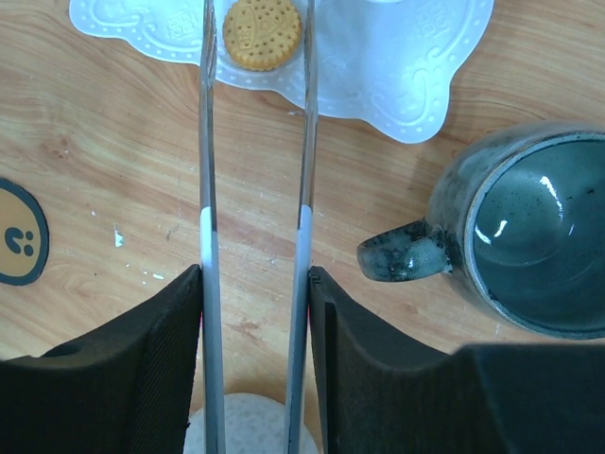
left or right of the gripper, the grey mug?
right
